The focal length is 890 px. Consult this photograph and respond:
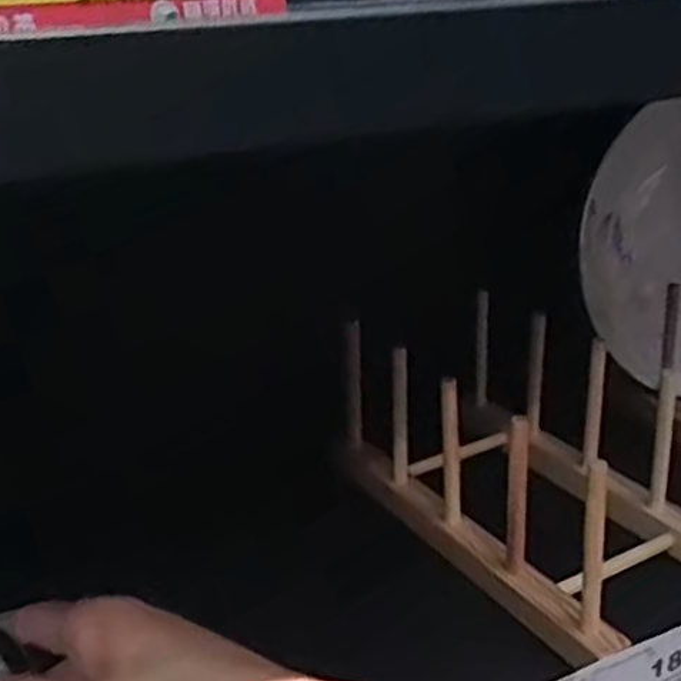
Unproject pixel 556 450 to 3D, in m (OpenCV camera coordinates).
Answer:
(0.143, 0.073, 0.577)

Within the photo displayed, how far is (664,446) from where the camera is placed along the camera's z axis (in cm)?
48.8

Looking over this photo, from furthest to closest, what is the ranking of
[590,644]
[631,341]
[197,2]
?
[631,341] > [590,644] > [197,2]

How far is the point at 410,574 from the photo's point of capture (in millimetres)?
580

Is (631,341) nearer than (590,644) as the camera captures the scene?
No

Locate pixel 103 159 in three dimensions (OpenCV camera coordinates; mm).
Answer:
(-160, -121, 639)

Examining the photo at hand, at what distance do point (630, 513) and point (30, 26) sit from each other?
0.425 meters

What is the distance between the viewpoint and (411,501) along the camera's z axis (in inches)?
20.95

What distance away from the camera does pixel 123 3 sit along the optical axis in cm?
21.7

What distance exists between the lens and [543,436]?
23.38 inches

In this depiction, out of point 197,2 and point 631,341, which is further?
point 631,341

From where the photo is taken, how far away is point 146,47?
622 millimetres

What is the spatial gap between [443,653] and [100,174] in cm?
39.7

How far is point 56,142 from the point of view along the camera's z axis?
0.634m

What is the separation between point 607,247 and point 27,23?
0.501 meters

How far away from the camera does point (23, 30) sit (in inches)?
8.29

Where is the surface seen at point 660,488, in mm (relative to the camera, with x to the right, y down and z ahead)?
(185, 86, 497)

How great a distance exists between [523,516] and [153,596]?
288 millimetres

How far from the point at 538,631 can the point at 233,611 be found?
239mm

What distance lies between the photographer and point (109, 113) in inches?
25.01

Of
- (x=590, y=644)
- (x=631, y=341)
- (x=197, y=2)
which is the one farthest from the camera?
(x=631, y=341)

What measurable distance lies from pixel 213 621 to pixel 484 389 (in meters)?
0.250
